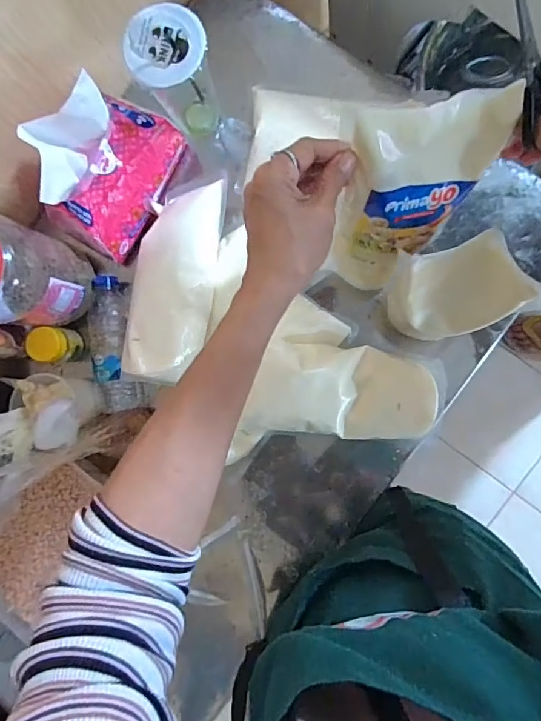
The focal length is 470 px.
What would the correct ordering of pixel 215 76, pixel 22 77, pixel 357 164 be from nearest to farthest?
pixel 357 164
pixel 22 77
pixel 215 76

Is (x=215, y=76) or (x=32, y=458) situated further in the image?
(x=215, y=76)

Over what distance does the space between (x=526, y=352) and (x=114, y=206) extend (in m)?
1.11

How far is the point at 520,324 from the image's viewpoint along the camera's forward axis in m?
1.24

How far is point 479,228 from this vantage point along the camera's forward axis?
0.61 m

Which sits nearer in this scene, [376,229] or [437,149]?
[437,149]

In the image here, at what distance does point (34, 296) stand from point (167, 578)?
37.7cm

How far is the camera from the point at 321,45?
630mm

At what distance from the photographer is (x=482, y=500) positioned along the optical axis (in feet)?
4.04

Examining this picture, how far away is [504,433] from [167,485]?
118.0 cm

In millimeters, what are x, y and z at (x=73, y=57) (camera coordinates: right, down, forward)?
(-224, -346, 545)

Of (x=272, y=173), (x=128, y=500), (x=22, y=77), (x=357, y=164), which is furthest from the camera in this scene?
(x=22, y=77)

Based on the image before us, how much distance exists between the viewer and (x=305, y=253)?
0.32 m

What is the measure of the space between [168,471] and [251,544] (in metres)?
0.38

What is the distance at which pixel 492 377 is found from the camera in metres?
1.21

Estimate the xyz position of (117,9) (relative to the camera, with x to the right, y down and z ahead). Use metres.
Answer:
(-0.178, -0.409, 0.553)

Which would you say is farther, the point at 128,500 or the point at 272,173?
the point at 272,173

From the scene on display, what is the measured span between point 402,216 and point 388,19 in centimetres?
42.5

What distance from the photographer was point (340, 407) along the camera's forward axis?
1.868 ft

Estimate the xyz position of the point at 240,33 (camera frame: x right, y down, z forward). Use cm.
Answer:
(-4.2, -47.1, 67.9)

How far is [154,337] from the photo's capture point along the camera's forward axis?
22.17 inches

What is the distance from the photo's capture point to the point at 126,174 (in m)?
0.60

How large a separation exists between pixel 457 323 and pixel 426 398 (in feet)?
0.40
